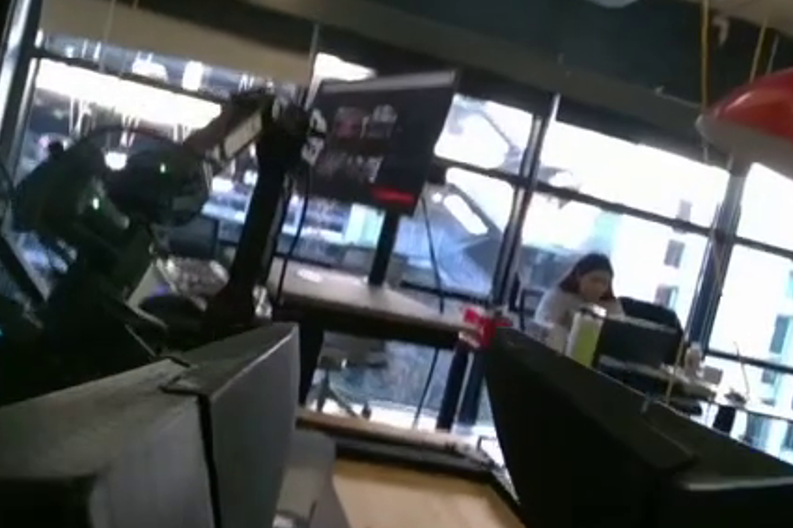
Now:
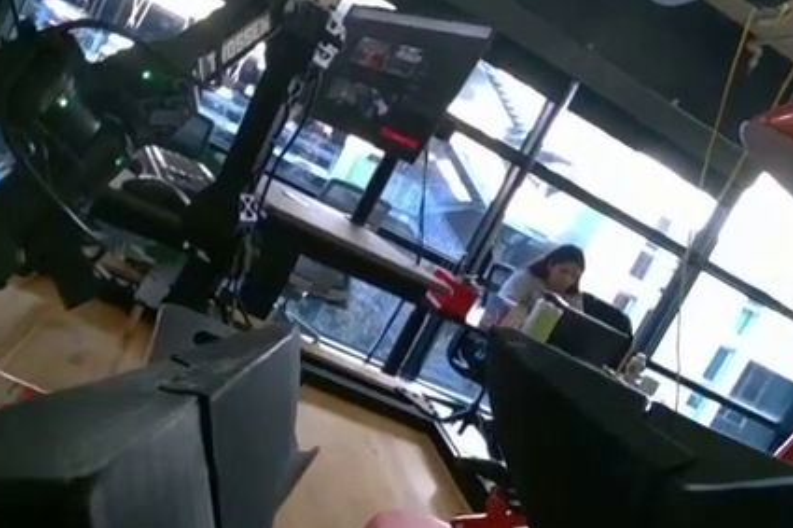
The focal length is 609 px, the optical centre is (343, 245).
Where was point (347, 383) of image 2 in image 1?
[400, 451]
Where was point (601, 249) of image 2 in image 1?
[626, 248]
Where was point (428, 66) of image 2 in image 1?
[404, 122]
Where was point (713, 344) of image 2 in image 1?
[770, 315]
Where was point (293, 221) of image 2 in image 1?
[309, 301]
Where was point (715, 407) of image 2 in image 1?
[792, 380]
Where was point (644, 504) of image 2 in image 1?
on the gripper
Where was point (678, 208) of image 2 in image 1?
[688, 189]
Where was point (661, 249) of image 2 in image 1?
[688, 232]
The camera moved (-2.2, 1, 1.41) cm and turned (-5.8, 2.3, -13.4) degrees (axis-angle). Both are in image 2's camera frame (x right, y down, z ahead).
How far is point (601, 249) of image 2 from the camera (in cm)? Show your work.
Match in image 1: (626, 248)
Lens distortion: small
With the camera's turn undone = (626, 248) rotated by (5.8, -2.3, 13.4) degrees = (596, 249)
Disparity in x = 596 - 601 = -5 px, too small to triangulate
Estimated depth ≈ 369.8 cm
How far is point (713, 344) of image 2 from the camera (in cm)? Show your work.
Match in image 1: (770, 315)
Lens distortion: small
With the camera's turn undone = (770, 315) rotated by (5.8, -2.3, 13.4) degrees = (710, 343)
Disparity in x = 710 - 713 = -3 px, too small to triangulate
Estimated depth ≈ 389.5 cm
